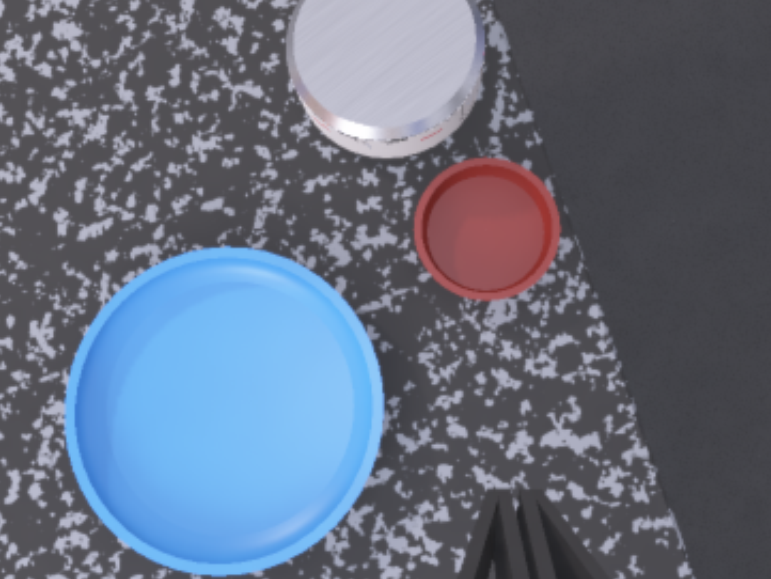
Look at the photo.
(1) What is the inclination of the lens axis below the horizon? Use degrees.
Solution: 82 deg
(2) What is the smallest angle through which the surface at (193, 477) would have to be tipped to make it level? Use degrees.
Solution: 0 deg
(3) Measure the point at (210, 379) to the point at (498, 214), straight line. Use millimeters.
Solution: 146 mm
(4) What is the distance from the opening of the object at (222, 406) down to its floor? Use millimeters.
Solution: 11 mm
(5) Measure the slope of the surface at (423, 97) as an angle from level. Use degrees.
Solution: 0 deg
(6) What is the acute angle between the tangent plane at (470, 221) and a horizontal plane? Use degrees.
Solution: 0 deg
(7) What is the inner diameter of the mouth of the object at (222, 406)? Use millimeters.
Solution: 128 mm
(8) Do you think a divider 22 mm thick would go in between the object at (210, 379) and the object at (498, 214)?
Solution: yes
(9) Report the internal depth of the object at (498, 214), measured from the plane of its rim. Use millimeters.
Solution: 10 mm
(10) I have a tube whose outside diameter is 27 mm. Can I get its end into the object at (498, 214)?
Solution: yes
